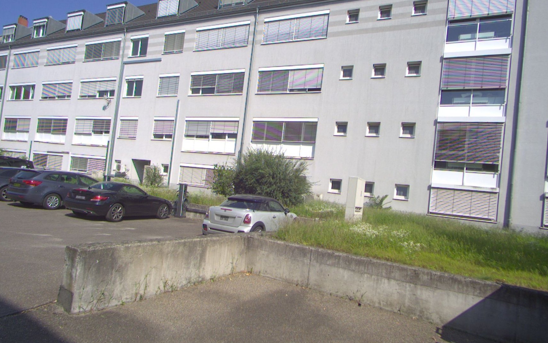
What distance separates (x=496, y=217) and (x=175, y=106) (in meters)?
19.8

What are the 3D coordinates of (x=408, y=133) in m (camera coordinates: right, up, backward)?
(6.84, 1.86, -16.34)

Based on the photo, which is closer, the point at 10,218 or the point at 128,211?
the point at 10,218

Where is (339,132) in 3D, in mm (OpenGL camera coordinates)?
(3628, 2070, -17723)

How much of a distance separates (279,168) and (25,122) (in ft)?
93.7

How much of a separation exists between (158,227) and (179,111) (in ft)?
44.2

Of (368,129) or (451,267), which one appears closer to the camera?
(451,267)

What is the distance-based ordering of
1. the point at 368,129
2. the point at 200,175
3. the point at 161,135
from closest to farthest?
1. the point at 368,129
2. the point at 200,175
3. the point at 161,135

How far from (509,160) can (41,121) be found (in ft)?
115

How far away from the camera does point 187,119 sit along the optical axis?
21.8m

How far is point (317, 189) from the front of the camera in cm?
1764

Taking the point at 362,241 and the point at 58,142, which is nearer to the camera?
the point at 362,241

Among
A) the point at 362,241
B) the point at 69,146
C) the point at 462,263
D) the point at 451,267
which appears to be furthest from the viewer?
the point at 69,146

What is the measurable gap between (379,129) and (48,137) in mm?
27933

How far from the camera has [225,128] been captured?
20502mm

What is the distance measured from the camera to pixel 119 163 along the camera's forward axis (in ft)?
75.9

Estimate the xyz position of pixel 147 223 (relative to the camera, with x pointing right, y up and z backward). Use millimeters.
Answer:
(-4499, -1762, -10955)

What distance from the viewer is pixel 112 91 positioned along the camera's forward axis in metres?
30.0

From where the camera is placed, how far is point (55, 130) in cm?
3007

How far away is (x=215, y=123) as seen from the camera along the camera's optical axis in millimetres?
20901

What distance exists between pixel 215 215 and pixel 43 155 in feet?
97.7

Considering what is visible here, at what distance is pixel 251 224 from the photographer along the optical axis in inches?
314

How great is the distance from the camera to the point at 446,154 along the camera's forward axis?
15344 mm
